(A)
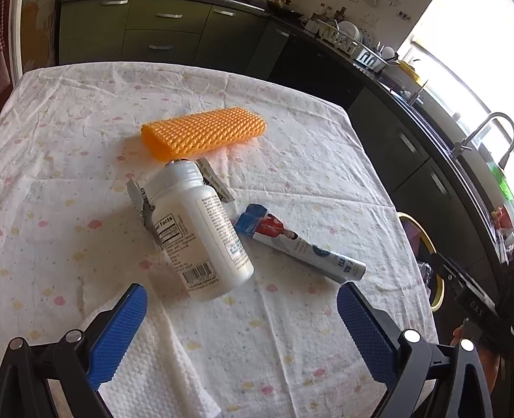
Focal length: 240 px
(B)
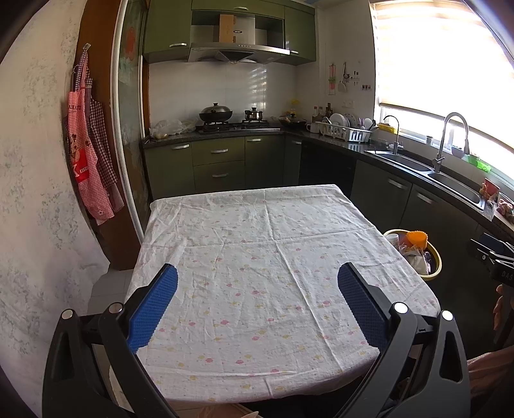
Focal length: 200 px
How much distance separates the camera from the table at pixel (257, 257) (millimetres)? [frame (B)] 391mm.
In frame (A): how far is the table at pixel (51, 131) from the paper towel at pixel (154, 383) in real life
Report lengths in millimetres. 267mm.
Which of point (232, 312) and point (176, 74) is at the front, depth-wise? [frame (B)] Point (232, 312).
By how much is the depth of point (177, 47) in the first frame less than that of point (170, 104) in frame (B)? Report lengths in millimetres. 553mm.
